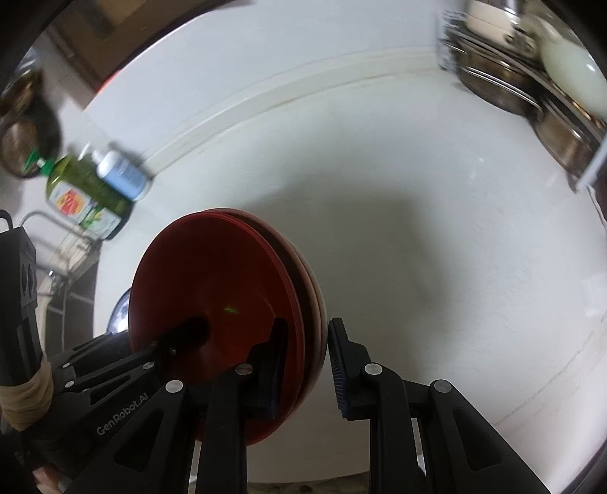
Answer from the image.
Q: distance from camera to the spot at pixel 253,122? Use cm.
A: 36.3
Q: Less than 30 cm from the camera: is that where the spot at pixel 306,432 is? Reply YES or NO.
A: YES
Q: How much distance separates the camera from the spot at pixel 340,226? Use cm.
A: 24.0
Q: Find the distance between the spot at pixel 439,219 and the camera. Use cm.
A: 21.3
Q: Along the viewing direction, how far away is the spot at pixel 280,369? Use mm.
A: 84
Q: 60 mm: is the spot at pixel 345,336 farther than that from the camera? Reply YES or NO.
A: YES
